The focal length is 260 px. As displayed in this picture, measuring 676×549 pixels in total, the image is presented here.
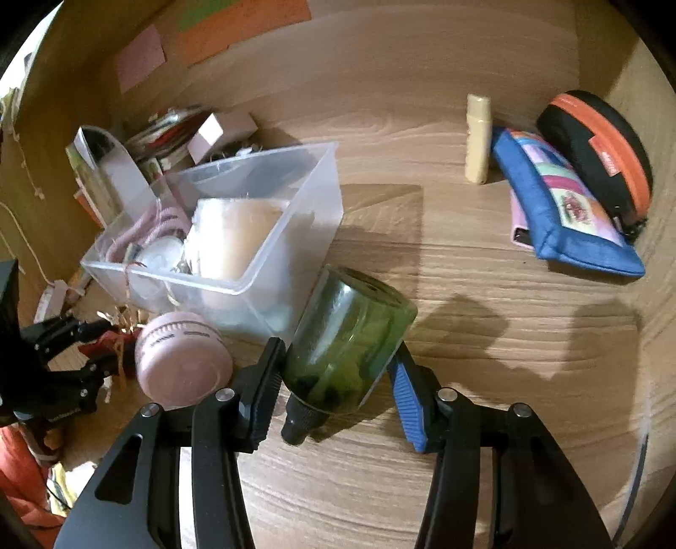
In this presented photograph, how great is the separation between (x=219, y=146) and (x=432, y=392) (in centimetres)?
34.6

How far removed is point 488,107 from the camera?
176 mm

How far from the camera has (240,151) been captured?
0.944 feet

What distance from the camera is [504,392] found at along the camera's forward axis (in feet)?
0.382

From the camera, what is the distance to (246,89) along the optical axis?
0.269m

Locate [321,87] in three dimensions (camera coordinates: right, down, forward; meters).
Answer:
(-0.016, -0.235, 0.253)

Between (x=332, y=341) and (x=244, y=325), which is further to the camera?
(x=244, y=325)

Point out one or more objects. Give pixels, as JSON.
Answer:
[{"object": "wooden back wall", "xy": [380, 55]}]

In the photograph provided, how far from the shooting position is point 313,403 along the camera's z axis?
0.308ft

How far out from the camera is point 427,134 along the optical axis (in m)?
0.266

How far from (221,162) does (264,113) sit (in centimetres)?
12.0

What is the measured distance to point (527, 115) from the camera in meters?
0.194

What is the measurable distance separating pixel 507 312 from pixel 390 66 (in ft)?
0.901

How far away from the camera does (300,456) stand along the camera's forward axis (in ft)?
0.390

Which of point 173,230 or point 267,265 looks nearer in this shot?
point 267,265

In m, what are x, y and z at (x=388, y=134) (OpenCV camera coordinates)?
(0.068, -0.182, 0.283)

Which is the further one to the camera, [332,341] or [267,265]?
[267,265]

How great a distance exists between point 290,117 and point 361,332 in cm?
32.1
